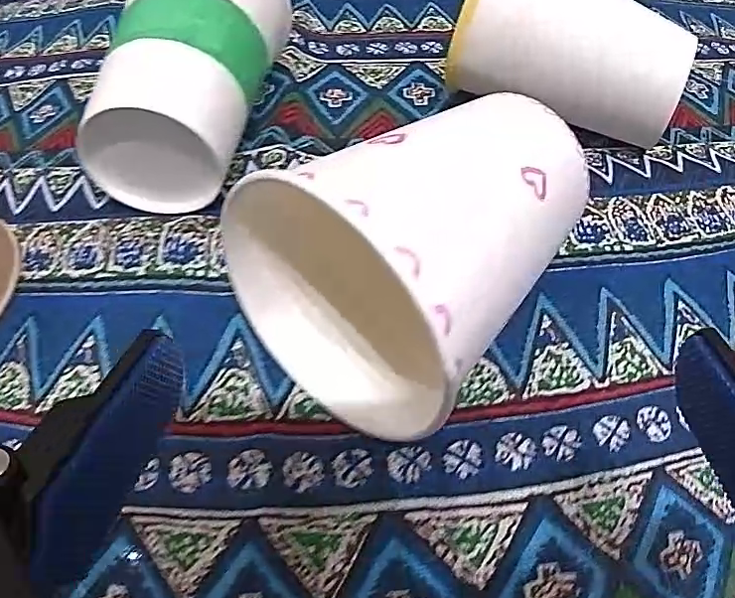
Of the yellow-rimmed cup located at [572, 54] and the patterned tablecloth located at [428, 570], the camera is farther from the yellow-rimmed cup.
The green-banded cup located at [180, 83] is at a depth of 18 centimeters.
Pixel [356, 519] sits 15 centimeters from the camera.
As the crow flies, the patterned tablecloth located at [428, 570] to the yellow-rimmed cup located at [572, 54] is 18 centimeters.
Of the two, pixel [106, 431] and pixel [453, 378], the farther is pixel [453, 378].
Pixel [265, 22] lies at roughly 21 centimeters from the camera.
